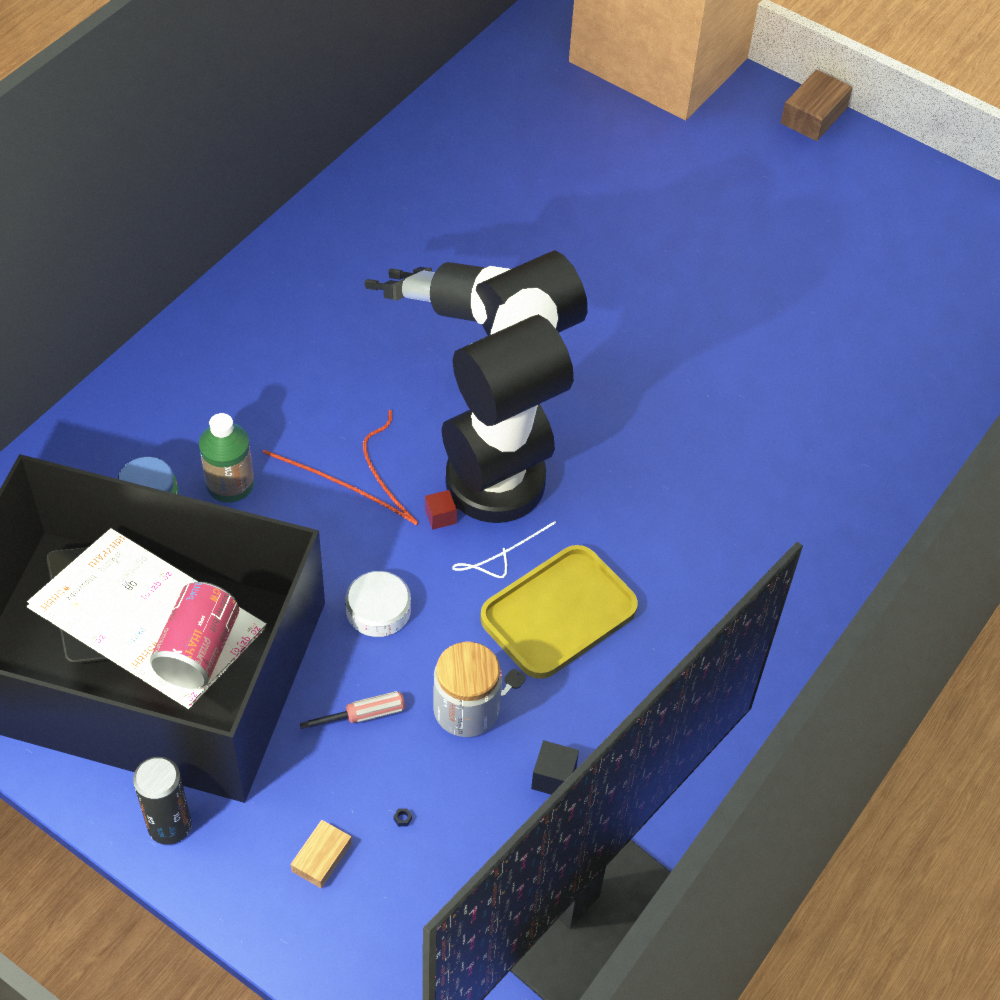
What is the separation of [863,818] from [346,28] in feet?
5.058

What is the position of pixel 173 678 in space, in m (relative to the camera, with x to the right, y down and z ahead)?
(-0.386, 0.211, 2.065)

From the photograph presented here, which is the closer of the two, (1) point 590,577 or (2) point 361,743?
(2) point 361,743

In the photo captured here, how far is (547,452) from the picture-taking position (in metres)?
2.330

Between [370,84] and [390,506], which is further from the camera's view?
[370,84]

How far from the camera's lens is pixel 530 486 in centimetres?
237.9

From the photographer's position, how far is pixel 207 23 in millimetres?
2318

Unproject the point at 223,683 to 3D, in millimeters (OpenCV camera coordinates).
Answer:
(-352, 233, 2221)

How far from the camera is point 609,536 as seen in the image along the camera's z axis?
93.62 inches

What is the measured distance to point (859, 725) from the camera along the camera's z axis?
207.8cm

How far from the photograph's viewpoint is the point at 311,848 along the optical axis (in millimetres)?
2075

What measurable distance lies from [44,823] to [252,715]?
29.5 cm

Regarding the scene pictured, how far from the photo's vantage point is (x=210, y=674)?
2.054 meters

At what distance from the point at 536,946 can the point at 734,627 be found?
51.1 cm

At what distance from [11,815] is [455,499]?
41.39 inches

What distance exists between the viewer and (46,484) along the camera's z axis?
7.358 ft

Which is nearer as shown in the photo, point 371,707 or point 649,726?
point 649,726
